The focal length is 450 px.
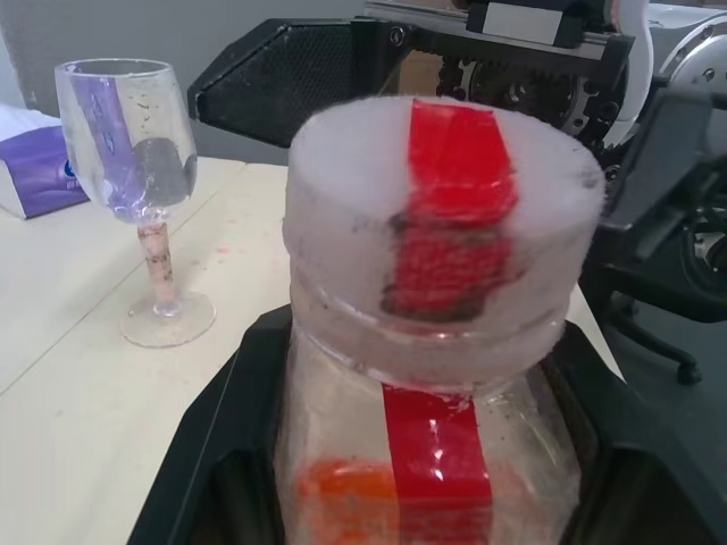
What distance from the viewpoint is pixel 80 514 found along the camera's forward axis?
0.209 m

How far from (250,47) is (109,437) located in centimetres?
23.2

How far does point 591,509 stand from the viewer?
6.3 cm

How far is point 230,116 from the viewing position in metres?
0.104

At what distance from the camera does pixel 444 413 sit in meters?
0.062

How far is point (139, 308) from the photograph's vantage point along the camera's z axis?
1.112 ft

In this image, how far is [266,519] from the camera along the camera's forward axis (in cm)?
6.3

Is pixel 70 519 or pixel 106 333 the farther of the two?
pixel 106 333

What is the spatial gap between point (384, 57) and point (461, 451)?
0.369 ft

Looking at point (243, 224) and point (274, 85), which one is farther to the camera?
point (243, 224)

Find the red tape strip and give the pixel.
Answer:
(456, 159)

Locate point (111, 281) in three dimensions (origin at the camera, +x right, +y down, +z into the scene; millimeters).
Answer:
(-212, 6, 368)

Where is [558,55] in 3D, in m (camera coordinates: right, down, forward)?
(0.049, -0.056, 0.115)

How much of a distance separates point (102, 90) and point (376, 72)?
16.2cm

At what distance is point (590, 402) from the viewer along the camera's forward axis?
0.063 m

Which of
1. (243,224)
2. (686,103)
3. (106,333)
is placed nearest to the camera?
(686,103)

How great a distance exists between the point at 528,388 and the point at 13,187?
523 mm

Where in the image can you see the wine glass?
(127, 170)

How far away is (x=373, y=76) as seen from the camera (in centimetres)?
13.1
